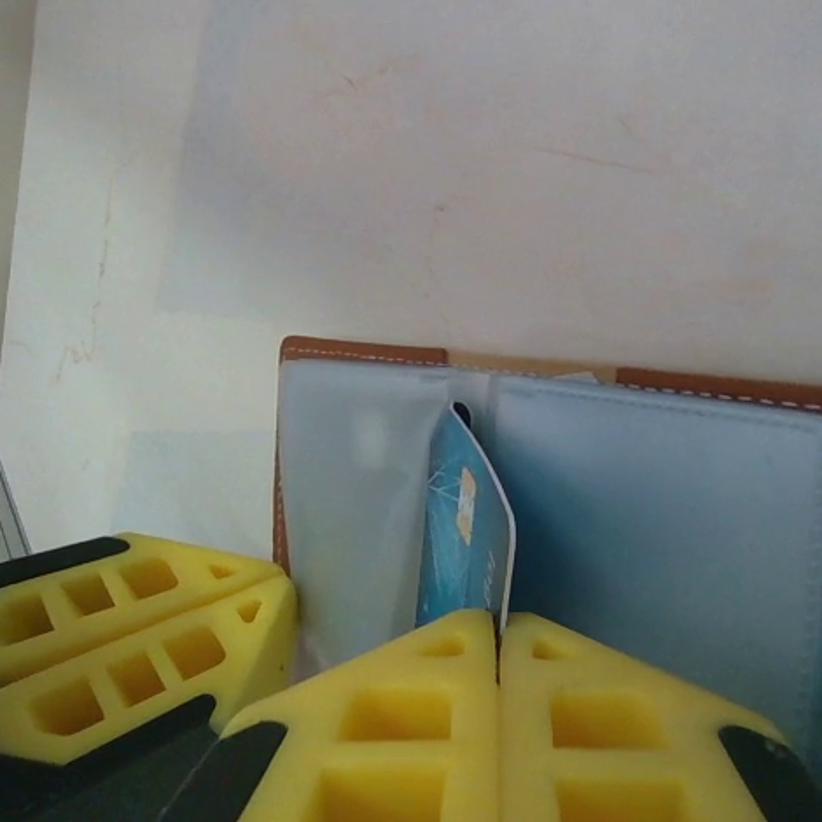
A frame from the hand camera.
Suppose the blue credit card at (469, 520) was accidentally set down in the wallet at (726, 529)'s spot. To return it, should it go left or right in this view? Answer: Left.
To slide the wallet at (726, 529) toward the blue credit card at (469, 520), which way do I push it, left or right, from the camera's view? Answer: Left.
